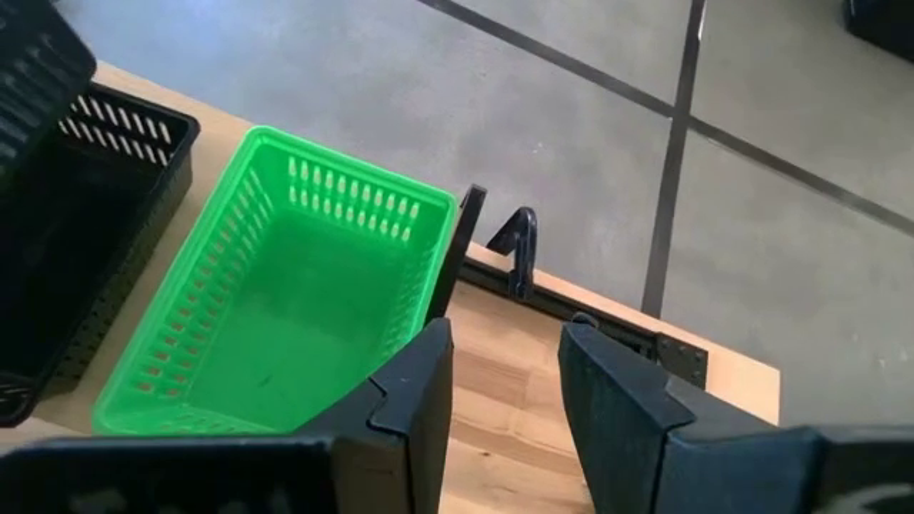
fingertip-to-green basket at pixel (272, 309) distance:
192 mm
